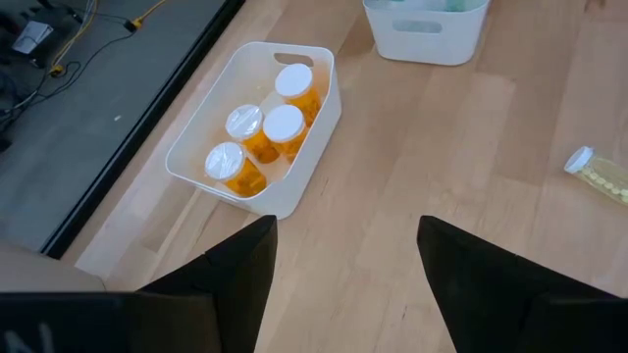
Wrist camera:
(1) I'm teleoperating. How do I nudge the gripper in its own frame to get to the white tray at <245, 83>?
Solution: Left 10.8 cm, up 3.1 cm, forward 35.2 cm.
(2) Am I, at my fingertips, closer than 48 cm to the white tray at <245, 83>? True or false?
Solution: True.
